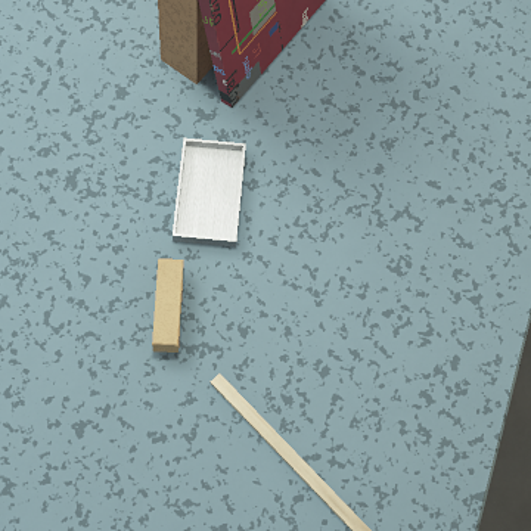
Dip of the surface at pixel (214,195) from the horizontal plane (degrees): 0
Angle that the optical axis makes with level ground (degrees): 69
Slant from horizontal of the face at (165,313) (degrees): 0
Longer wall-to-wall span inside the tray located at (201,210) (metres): 0.069
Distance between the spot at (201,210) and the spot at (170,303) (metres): 0.076
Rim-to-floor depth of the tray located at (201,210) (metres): 0.008
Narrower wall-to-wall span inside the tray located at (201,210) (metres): 0.039
